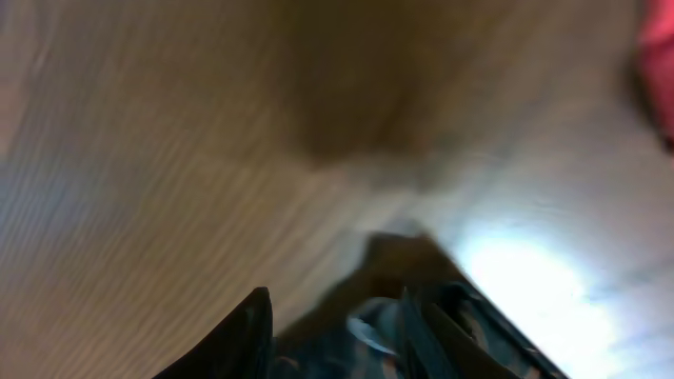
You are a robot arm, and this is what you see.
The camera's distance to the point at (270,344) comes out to 93 millimetres.
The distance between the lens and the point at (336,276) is 143 millimetres.
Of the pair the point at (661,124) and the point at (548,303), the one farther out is the point at (548,303).
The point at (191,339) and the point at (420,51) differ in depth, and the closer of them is the point at (420,51).
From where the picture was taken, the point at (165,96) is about 137 millimetres away.
